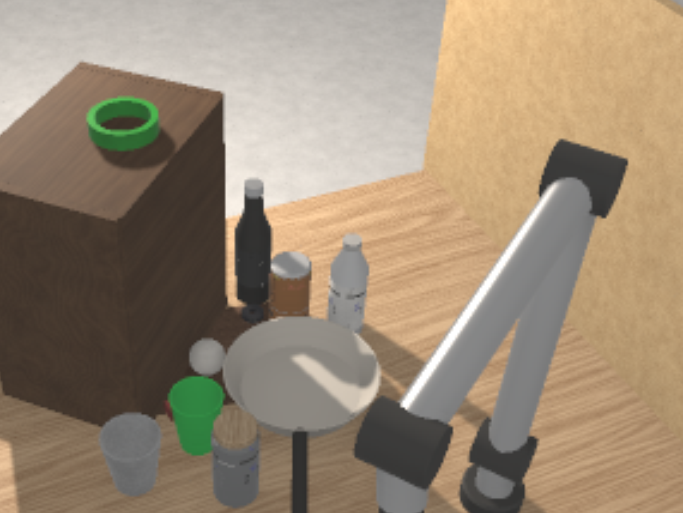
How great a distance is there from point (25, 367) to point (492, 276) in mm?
754

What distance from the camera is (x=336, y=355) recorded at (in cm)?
157.7

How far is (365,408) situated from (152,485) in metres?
0.328

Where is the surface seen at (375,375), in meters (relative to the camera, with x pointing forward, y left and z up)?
(1.505, -0.050, -0.182)

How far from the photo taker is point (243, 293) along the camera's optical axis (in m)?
1.651

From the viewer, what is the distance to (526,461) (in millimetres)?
1278

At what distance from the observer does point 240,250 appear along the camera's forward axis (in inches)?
62.79

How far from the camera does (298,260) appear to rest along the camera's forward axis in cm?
157.2

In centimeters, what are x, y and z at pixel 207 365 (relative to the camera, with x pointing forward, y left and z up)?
(149.6, 20.7, -16.8)

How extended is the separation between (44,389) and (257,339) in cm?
34.3

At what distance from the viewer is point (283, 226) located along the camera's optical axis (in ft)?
6.021

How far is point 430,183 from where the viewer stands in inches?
77.59

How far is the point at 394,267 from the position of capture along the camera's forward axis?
1.764 metres

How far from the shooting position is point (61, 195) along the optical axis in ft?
3.927

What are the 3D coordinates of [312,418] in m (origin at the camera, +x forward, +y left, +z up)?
(1.472, 0.044, -0.244)
